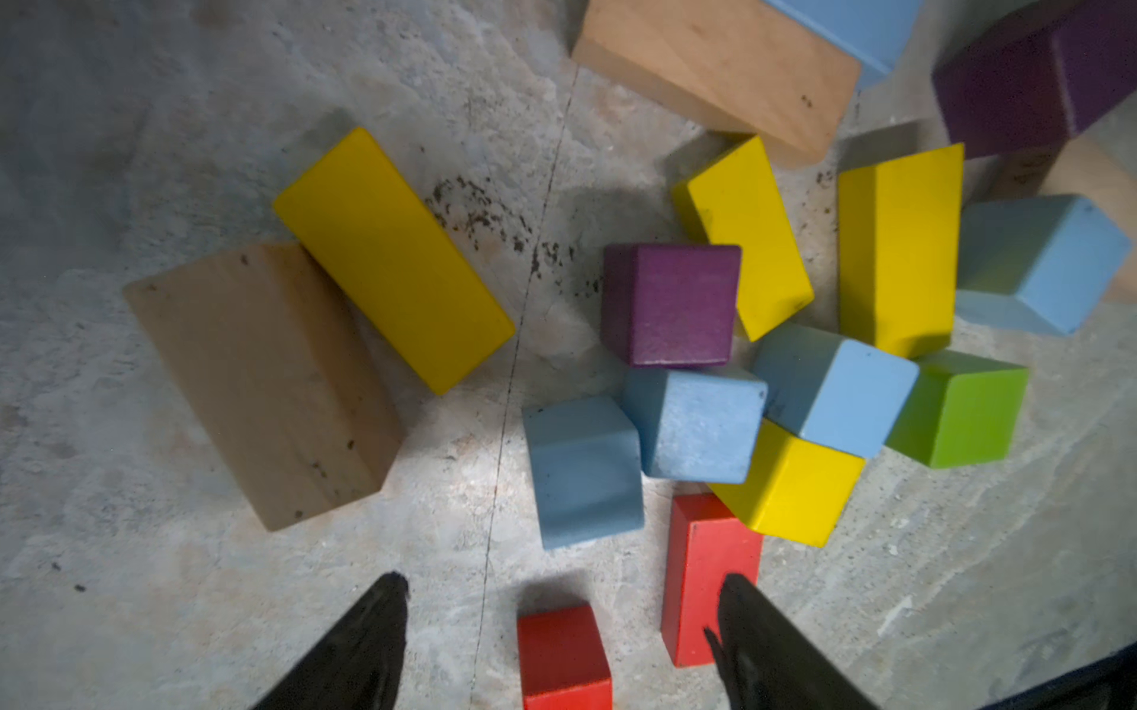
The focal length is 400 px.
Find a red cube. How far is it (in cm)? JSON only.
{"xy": [563, 657], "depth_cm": 13.5}
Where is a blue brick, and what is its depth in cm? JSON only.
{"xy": [862, 24], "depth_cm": 10.5}
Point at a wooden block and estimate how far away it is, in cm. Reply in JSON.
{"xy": [264, 380], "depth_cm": 8.8}
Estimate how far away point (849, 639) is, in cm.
18.4
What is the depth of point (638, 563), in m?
0.154
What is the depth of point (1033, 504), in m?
0.182
